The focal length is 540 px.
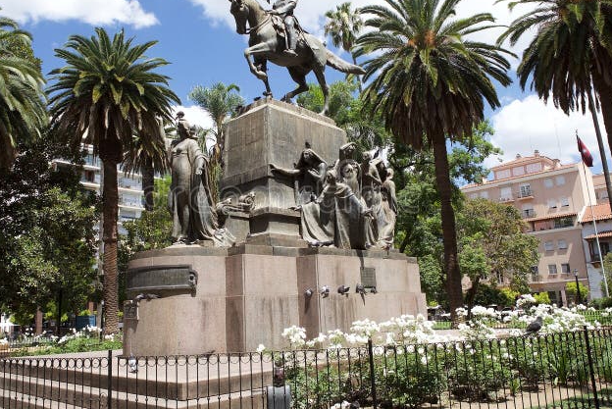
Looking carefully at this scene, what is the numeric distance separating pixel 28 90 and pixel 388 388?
18.9 meters

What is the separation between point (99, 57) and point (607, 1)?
828 inches

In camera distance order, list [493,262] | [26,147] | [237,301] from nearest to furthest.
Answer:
[237,301] → [26,147] → [493,262]

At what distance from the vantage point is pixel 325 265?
11158 millimetres

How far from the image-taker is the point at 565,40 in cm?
1958

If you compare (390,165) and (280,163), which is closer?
(280,163)

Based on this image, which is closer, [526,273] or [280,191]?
[280,191]

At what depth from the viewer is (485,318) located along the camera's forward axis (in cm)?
1024

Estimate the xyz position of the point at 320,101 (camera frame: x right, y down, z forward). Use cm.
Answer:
(95, -701, 3636)

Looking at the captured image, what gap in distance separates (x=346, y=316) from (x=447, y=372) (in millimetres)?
3017

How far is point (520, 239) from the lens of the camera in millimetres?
42897

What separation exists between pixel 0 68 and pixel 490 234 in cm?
3657

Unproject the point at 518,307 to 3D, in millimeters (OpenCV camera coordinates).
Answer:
(4820, 2333, 12503)

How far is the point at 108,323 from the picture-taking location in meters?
23.5

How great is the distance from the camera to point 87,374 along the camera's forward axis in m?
9.40

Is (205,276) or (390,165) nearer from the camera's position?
(205,276)

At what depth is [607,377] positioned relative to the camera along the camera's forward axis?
989 cm

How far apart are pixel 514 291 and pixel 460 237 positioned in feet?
87.6

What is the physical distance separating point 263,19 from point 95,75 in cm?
1377

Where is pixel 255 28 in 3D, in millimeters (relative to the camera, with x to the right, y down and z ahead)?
(-1281, -4442, 13414)

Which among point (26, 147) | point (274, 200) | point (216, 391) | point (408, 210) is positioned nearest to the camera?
point (216, 391)

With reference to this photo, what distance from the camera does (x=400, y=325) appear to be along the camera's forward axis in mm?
8981

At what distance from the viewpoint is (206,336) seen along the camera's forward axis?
33.3ft
